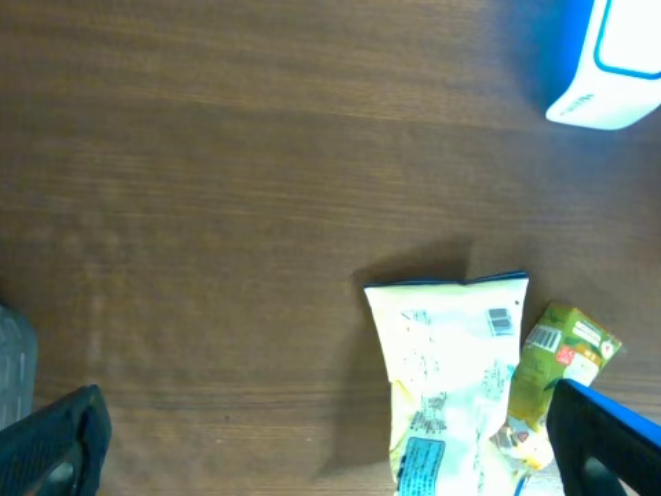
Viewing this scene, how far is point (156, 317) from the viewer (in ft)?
1.259

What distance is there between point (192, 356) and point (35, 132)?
0.237m

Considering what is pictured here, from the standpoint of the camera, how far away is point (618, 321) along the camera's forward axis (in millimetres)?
430

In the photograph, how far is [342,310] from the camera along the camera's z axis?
402mm

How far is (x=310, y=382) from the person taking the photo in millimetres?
393

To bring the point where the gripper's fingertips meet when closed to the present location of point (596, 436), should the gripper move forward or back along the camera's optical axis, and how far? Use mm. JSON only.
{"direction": "back", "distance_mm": 18}

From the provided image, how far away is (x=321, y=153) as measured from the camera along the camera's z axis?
41.3 cm

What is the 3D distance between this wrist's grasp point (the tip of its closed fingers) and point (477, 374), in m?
0.288

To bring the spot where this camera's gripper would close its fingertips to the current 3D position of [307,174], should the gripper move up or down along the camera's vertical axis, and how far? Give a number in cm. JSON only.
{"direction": "up", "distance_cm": 10.1}

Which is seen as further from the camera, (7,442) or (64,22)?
(64,22)

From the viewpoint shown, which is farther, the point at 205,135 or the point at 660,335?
the point at 660,335

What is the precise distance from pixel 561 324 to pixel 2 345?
43.5 centimetres

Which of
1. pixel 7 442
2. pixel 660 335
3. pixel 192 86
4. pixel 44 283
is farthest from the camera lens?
pixel 660 335

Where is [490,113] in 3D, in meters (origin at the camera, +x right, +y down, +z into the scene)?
(0.157, -0.131, 0.435)

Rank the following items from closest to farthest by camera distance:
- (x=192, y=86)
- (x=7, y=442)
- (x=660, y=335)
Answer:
1. (x=7, y=442)
2. (x=192, y=86)
3. (x=660, y=335)

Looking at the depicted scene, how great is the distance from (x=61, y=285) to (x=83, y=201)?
74mm

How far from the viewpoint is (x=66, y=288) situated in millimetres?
378

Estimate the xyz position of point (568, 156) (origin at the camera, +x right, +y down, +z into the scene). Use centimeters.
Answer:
(23.6, -9.1, 44.0)

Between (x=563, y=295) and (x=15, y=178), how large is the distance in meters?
0.508

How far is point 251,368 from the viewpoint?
1.274ft

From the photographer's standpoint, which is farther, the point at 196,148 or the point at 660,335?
the point at 660,335

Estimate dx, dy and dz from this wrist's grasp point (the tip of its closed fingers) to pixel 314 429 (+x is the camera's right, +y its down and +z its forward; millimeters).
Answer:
(-13, 124, 294)

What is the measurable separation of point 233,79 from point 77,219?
0.185m

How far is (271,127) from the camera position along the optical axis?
1.347 feet

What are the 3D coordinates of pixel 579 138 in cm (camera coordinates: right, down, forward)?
(24.9, -10.9, 44.4)

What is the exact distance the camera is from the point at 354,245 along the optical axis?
409 mm

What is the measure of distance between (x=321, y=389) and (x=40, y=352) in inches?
9.38
